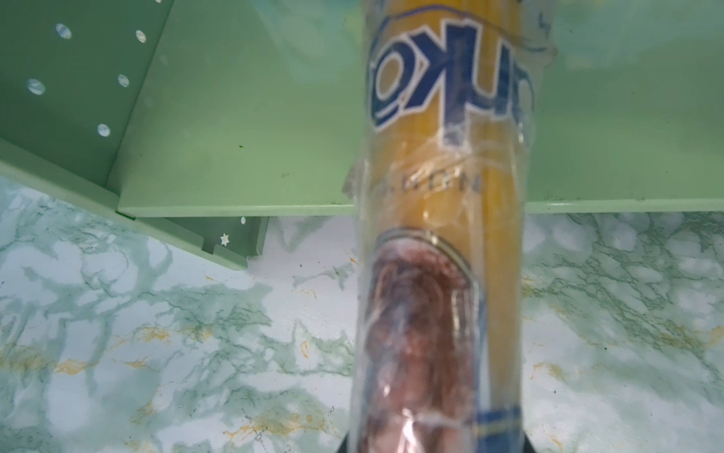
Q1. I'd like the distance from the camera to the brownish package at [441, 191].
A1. 0.06 meters.

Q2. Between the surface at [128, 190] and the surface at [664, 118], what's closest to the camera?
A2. The surface at [664, 118].

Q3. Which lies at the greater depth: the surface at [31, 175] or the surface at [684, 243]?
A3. The surface at [684, 243].

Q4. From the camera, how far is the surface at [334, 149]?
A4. 0.17 meters.

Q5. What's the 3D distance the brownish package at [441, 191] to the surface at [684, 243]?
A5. 0.29 meters.

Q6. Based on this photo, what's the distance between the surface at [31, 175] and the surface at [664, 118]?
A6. 0.28 meters.

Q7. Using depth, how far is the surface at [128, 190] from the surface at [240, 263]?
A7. 0.10 meters.

